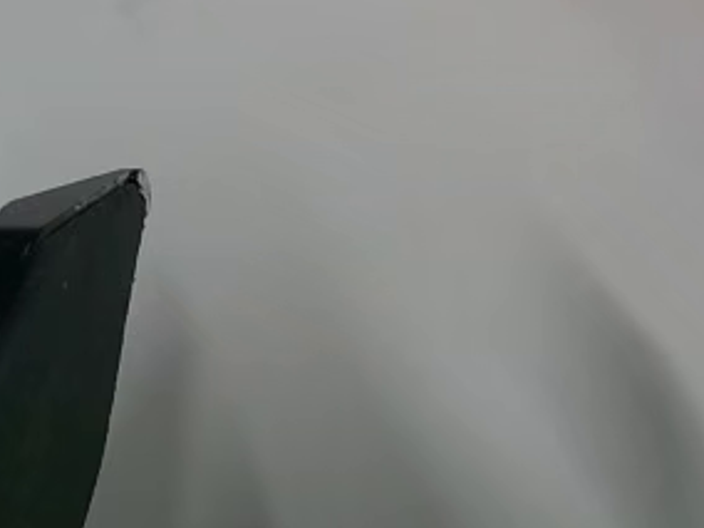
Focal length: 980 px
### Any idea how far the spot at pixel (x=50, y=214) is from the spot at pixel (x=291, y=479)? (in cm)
approx. 7.3 centimeters

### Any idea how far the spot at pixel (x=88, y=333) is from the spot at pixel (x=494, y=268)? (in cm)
approx. 9.5 centimeters

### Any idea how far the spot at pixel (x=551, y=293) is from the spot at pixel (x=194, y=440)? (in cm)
approx. 6.3 centimeters

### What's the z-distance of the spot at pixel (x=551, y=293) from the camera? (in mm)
approx. 166 millimeters

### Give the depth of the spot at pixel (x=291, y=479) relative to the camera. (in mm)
approx. 146 millimeters

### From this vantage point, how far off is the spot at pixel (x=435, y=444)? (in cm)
approx. 15.0 centimeters

